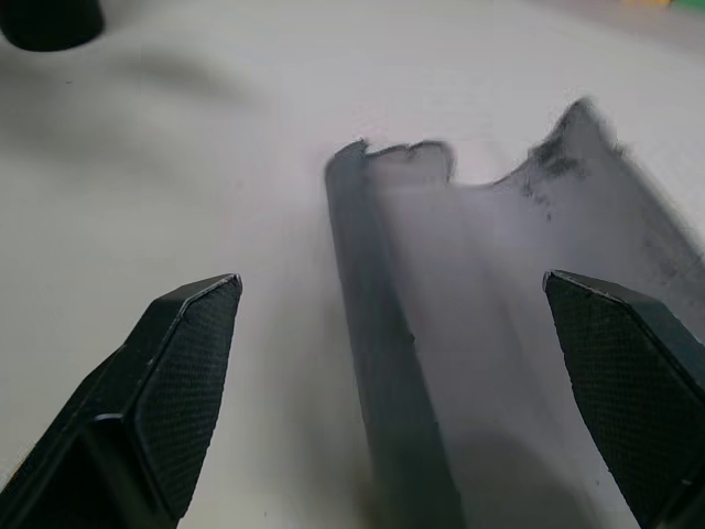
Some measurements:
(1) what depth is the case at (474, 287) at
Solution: 172 millimetres
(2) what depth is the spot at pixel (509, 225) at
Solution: 194 millimetres
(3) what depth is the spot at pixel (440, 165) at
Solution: 217 millimetres
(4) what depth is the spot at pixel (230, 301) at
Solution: 96 millimetres
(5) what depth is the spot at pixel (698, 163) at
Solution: 226 millimetres
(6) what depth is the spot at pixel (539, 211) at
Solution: 197 millimetres
